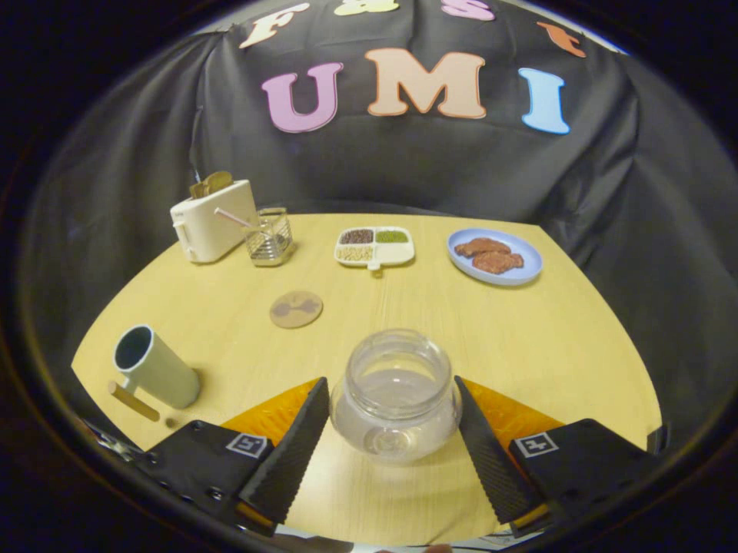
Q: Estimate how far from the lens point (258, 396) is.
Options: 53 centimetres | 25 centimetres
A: 25 centimetres
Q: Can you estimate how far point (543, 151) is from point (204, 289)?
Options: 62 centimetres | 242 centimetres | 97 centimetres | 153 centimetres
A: 97 centimetres
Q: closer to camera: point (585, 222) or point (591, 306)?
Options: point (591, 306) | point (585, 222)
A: point (591, 306)
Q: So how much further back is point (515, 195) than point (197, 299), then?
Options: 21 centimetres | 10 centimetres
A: 21 centimetres
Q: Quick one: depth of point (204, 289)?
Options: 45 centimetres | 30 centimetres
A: 45 centimetres
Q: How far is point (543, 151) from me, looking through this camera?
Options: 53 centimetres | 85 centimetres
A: 53 centimetres
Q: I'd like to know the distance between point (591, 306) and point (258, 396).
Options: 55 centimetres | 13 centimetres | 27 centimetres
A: 55 centimetres
